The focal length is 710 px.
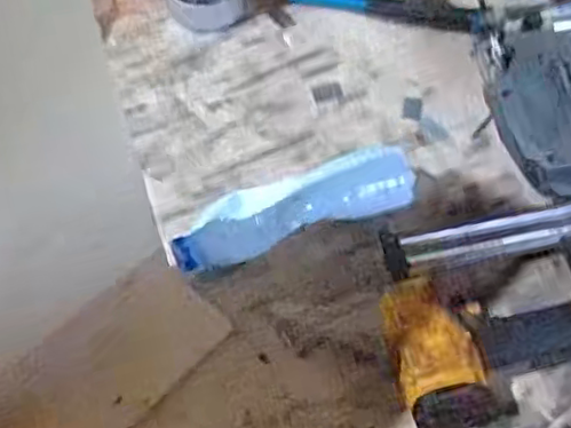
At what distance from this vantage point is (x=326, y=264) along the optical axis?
0.628 m

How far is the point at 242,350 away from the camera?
1.968ft

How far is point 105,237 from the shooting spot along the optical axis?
0.568m

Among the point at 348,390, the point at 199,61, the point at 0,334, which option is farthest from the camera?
the point at 199,61

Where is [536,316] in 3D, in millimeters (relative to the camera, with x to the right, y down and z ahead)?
(201, 81, 575)

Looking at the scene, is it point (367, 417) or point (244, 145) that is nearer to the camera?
point (367, 417)

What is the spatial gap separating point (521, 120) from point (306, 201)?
224 millimetres

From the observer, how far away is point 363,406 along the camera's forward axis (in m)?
0.572

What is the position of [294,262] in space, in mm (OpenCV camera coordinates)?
(8, 42, 632)

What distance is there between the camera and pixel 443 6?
79.0cm

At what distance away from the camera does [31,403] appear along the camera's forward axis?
21.18 inches

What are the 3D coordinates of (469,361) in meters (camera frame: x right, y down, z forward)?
(0.132, 0.104, 0.515)

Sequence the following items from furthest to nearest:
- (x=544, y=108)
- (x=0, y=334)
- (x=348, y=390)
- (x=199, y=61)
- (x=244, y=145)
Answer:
(x=199, y=61), (x=244, y=145), (x=544, y=108), (x=348, y=390), (x=0, y=334)

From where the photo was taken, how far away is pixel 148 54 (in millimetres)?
820

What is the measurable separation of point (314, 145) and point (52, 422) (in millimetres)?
357

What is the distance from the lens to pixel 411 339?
1.734 feet

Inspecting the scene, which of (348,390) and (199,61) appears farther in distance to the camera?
(199,61)

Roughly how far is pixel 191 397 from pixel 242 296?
0.092 metres

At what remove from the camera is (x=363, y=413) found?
568 mm

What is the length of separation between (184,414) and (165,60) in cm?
41.6

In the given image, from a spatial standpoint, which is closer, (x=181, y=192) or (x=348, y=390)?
(x=348, y=390)

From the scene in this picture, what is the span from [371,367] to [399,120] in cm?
27.6

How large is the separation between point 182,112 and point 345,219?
0.786ft
